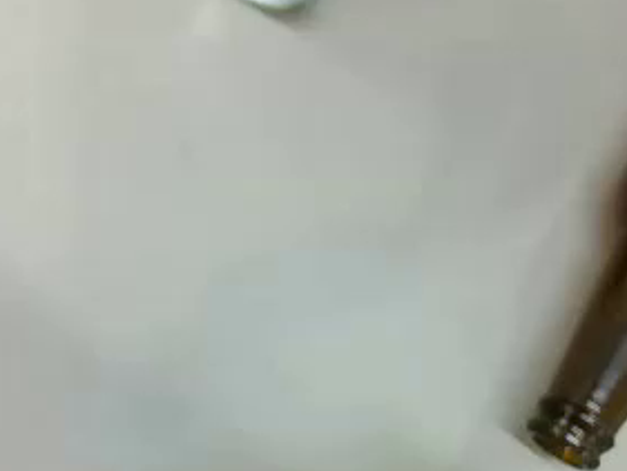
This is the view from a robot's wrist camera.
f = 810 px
Taking depth into account, the spot at pixel [480, 275] and the spot at pixel [186, 79] are 4.4 inches apart.
The 3D distance between the spot at pixel [585, 45] and the spot at pixel [552, 277] comes to 3.4 inches.
From the viewpoint of this photo, the spot at pixel [186, 79] is 10.0 inches away.
